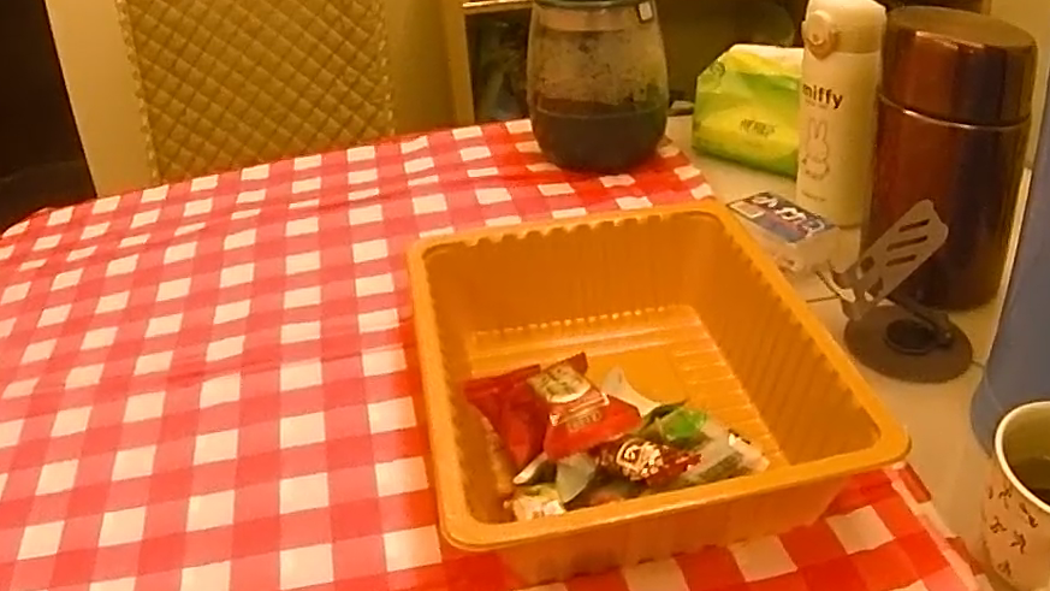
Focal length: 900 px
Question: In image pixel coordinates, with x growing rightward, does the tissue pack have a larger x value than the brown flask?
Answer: No.

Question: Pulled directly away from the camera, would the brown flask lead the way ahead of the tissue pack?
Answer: No.

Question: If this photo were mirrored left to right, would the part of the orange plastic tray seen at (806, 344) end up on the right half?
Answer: No.

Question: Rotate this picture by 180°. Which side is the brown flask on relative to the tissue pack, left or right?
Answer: Left.

